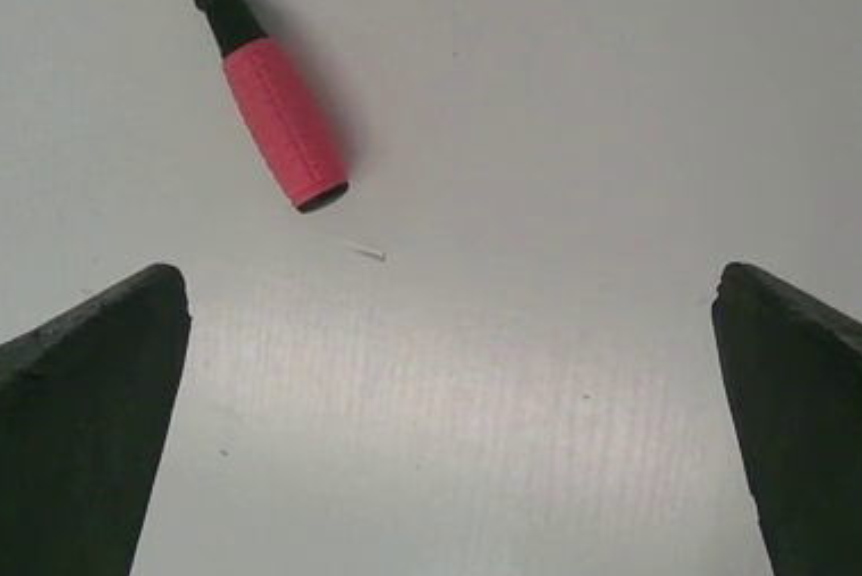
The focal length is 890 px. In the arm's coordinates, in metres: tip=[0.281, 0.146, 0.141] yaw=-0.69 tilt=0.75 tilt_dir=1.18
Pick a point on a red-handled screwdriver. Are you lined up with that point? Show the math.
Red-handled screwdriver: pixel (287, 124)
Spot straight below the gripper: (561, 158)
Error right in the picture ≈ -0.083 m
Error up in the picture ≈ 0.011 m
Picture right, in the arm's axes = (cos(yaw), sin(yaw)) = (cos(-0.69), sin(-0.69)) = (0.771, -0.637)
Picture up, in the arm's axes = (-sin(yaw), cos(yaw)) = (0.637, 0.771)
Move = error right · picture right + error up · picture up = -0.083 · (0.771, -0.637) + 0.011 · (0.637, 0.771) = (-0.057, 0.061) m
New position = tip + move = (0.281, 0.146) + (-0.057, 0.061) = (0.224, 0.207) m
Distance to move = √((-0.057)² + 0.061²) = 0.083 m
Lined up (within 0.02 m)? 0.083 ≥ 0.02, so no
